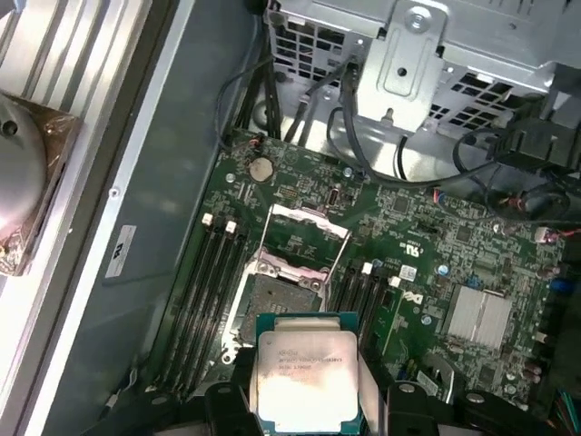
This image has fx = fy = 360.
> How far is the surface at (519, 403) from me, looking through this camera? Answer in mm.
~290 millimetres
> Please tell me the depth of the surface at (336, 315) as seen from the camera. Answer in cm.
~16.9 centimetres
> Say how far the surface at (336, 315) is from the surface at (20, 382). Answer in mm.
~142 millimetres
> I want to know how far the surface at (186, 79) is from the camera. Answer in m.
~0.208 metres
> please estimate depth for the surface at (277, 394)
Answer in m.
~0.153 metres
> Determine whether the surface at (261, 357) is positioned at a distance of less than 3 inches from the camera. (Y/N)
N
